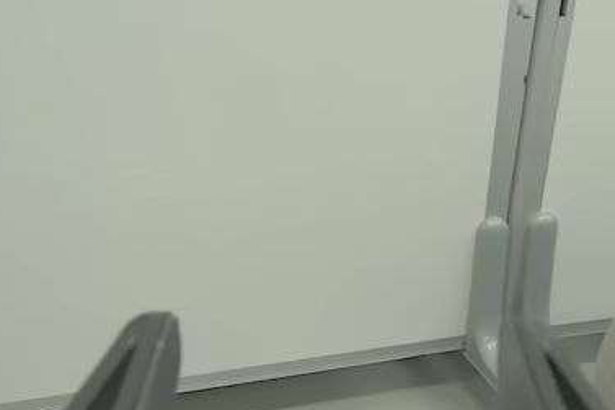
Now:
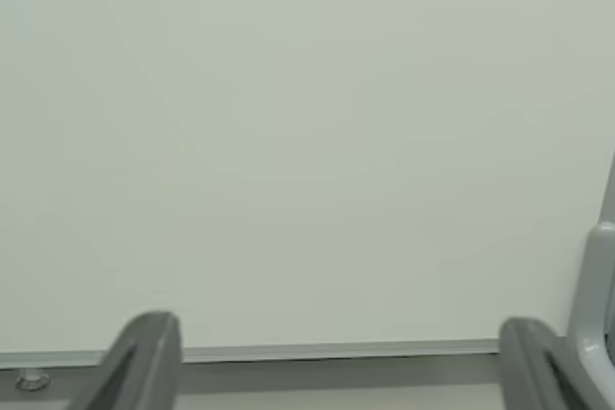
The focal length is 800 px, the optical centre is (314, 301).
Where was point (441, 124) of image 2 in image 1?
[312, 134]
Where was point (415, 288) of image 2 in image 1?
[305, 303]
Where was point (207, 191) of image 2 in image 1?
[72, 226]
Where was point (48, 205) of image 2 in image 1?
out of view
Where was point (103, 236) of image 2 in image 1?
out of view
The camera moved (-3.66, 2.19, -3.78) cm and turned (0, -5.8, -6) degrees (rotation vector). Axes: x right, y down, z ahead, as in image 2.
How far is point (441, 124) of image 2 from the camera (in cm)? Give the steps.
Same point in image 1: (312, 134)
Lens distortion: small
Corrected for the turn = (312, 134) rotated by (0, 5.8, 6) degrees = (411, 138)
Disparity in x = 411 - 441 = -30 px
Pixels from centre = 411 - 314 = 97 px
Depth = (focal length · move right - pixels from centre · move ahead) / disparity = (800 · (-3.66) - 97 · (-3.78)) / (-30) = (-2928 - (-366.66)) / (-30) = -2561.34 / (-30) = 85.4 cm
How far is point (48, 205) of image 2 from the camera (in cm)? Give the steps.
Same point in image 1: out of view, so can't triangulate
Depth ≈ 82.4 cm
